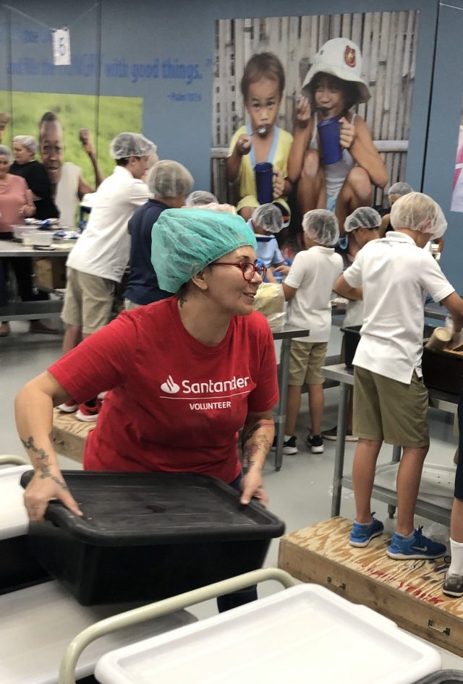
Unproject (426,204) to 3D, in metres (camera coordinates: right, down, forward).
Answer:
(0.77, -0.54, 2.93)

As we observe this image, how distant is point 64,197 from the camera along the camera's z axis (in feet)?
30.4

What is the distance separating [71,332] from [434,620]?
3005 mm

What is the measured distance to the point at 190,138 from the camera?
854 cm

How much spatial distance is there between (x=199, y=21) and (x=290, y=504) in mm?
6302

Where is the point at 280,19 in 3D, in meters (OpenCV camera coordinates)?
(0.49, -3.26, 7.46)

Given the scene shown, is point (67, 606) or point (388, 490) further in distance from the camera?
point (388, 490)

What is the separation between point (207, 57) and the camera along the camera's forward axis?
8203 mm

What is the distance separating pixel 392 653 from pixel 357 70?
21.7ft

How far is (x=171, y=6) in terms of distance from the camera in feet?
27.5

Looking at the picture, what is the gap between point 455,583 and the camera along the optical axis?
2658mm

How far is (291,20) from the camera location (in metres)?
7.38

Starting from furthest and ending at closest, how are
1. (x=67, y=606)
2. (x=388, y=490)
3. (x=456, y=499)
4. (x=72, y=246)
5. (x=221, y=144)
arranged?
(x=221, y=144) > (x=72, y=246) > (x=388, y=490) > (x=456, y=499) > (x=67, y=606)

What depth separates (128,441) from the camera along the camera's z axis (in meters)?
1.75

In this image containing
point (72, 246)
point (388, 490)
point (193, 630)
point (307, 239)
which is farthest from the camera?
point (72, 246)

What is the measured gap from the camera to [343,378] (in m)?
3.19

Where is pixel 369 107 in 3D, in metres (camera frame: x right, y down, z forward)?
(1.30, -2.21, 6.94)

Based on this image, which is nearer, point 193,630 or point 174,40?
point 193,630

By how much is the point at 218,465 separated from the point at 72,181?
800 cm

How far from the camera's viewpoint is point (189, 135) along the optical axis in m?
8.54

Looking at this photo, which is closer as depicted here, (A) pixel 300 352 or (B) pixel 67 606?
(B) pixel 67 606

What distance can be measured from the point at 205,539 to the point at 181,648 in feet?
0.75

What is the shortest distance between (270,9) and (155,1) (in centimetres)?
163
